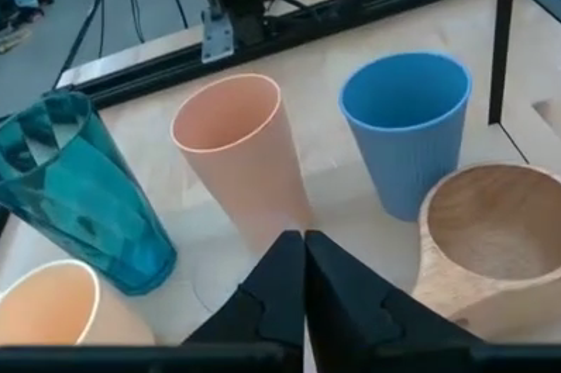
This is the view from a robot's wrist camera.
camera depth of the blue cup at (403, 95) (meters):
0.33
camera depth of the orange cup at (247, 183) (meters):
0.30
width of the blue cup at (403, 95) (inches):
3
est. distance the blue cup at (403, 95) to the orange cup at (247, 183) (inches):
5
